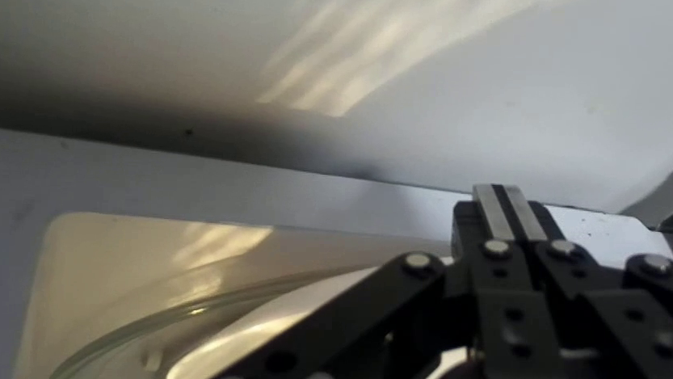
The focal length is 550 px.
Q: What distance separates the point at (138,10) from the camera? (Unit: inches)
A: 6.5 inches
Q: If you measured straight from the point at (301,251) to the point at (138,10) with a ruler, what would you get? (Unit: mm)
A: 100 millimetres
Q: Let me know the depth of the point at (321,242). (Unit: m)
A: 0.209 metres
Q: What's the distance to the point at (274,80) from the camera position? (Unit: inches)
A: 7.7 inches
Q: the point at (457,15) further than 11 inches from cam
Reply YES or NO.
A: NO
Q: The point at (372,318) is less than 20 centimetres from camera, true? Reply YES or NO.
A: YES
